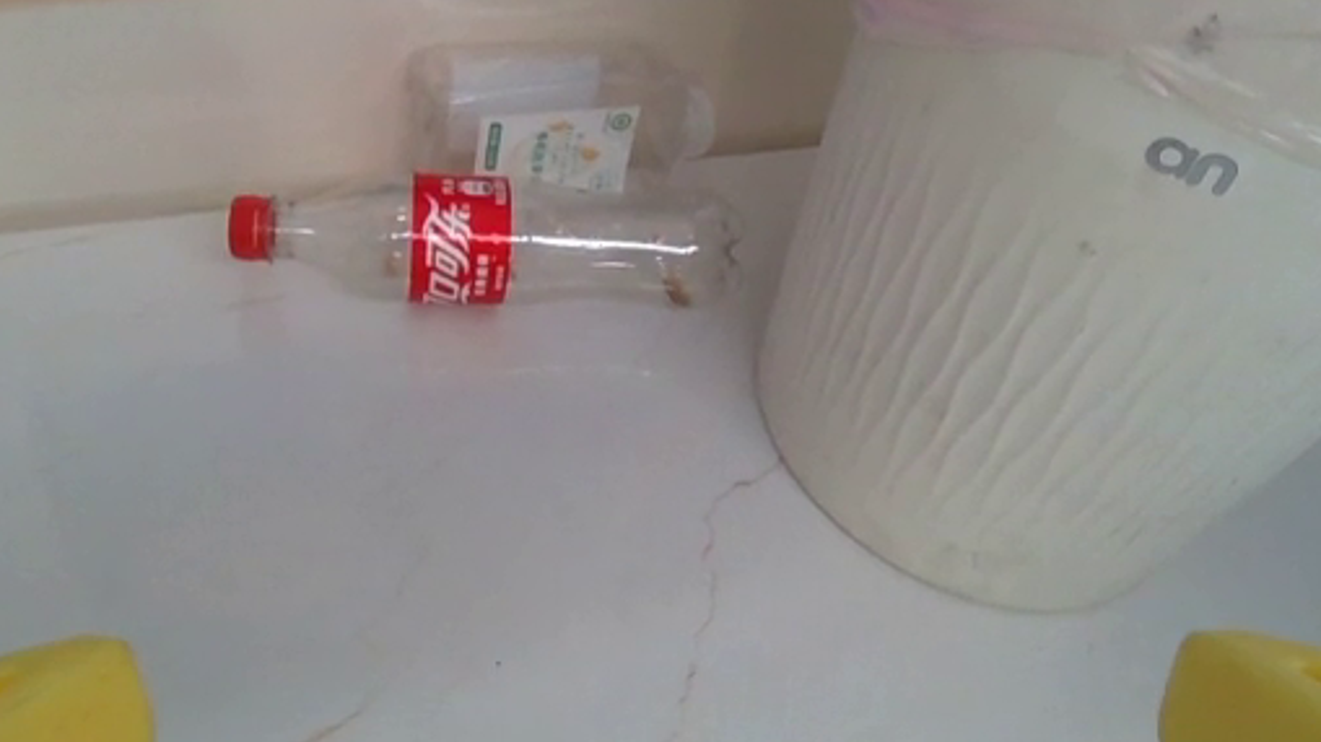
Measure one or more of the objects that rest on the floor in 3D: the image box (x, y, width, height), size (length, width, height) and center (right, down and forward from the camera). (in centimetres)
clear plastic bottle: [228, 174, 512, 132]; [24.3, 5.7, 6.1]; [-7.8, -5.9, 49.0] cm

